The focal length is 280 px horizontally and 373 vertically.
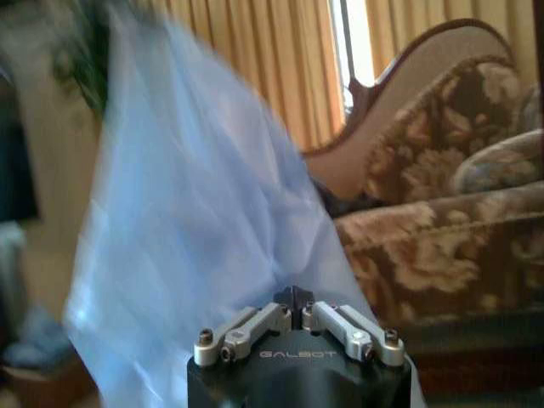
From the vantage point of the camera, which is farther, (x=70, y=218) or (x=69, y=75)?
(x=70, y=218)

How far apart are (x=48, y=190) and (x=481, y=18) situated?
3.37 m

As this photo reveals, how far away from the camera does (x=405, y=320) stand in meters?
0.70

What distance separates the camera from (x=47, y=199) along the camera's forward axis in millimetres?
2073

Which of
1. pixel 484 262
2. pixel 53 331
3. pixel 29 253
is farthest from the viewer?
pixel 29 253

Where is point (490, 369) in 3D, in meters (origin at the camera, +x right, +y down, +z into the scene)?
(0.586, 0.329, 0.748)

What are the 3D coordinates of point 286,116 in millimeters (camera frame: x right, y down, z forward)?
(89, -577, 2289)

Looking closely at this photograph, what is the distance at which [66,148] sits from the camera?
2.21 m

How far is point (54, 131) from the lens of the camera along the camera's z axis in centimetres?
213.9

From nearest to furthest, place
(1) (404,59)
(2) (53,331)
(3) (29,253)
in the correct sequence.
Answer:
(2) (53,331)
(1) (404,59)
(3) (29,253)

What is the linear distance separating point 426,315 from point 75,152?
264.8 centimetres

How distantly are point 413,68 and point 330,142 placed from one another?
1.809ft

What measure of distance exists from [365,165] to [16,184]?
2207 mm

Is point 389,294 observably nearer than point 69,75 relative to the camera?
Yes

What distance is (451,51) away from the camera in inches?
59.49

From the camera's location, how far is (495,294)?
2.157 ft

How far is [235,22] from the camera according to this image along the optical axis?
232.1 centimetres

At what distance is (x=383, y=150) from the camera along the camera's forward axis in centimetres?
133.1

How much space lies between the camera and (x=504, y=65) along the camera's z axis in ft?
4.16

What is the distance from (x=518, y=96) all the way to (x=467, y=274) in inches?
37.57

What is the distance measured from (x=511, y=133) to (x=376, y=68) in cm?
112.7

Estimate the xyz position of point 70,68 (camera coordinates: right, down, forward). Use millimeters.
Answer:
(-1306, -671, 1739)
